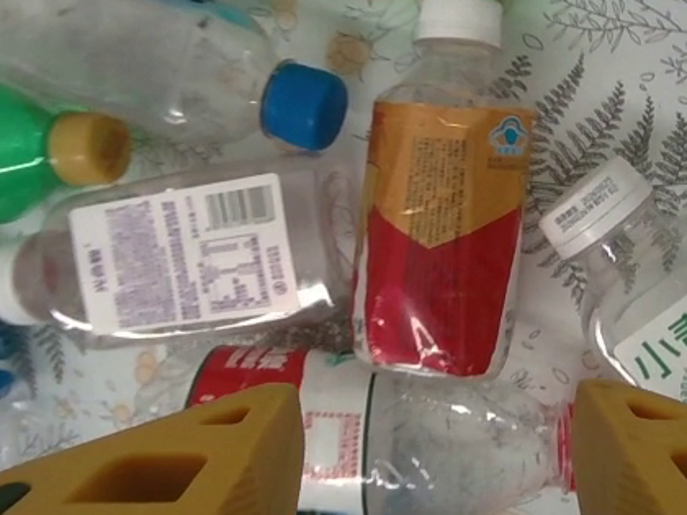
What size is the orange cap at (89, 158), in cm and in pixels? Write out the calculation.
Actual size ~ 2.9 cm
Edge pixels: (89, 113), (89, 185)
Apparent size = 185 - 113 = 72 px
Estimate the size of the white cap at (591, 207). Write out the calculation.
Actual size ~ 3.9 cm
Edge pixels: (549, 242), (637, 172)
Apparent size = sqrt((637 - 549)**2 + (242 - 172)**2) = 112 px
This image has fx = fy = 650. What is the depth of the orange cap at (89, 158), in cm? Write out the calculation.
Depth = focal length * actual size / apparent size = 650 * 2.9 / 72 = 26.2 cm
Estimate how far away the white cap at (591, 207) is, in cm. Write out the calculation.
Depth = focal length * actual size / apparent size = 650 * 3.9 / 112 = 22.6 cm
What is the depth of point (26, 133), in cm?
25.7
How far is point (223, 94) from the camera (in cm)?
24.0
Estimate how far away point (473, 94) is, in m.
0.21
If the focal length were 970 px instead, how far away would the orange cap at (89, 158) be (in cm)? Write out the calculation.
Depth = focal length * actual size / apparent size = 970 * 2.9 / 72 = 39.1 cm
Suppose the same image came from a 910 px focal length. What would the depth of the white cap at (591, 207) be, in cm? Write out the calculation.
Depth = focal length * actual size / apparent size = 910 * 3.9 / 112 = 31.7 cm
